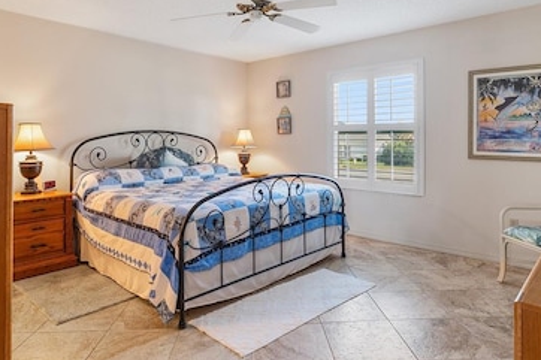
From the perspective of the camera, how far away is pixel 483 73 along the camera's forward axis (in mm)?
3620

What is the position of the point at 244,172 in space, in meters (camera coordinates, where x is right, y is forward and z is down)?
(-0.38, 5.65, -0.15)

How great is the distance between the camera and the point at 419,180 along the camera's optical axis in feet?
13.8

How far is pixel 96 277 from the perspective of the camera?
11.8 ft

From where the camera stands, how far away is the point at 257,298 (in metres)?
3.13

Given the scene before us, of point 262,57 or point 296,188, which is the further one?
point 262,57

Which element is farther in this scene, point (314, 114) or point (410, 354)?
point (314, 114)

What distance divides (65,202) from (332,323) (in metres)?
2.80

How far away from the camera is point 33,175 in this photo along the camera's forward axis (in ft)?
12.2

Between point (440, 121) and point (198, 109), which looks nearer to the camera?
point (440, 121)

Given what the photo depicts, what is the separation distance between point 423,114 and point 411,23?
997mm

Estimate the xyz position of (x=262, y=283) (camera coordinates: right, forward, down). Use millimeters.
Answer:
(-63, 3310, 851)

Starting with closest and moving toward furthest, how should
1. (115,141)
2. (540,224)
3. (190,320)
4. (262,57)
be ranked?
(190,320), (540,224), (115,141), (262,57)

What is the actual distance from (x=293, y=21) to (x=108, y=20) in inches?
81.8

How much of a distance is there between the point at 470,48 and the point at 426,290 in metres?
2.43

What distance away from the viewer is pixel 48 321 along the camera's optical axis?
2.78 meters

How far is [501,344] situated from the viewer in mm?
2403

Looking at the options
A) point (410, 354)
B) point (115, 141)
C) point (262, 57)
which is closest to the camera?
point (410, 354)

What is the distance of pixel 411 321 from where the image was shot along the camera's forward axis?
8.93 feet

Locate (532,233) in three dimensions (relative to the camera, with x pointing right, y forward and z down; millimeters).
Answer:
(2139, 3081, 419)

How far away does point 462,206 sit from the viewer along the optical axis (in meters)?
3.95

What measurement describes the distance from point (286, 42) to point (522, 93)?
2.66 metres

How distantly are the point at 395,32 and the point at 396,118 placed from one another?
1.01m
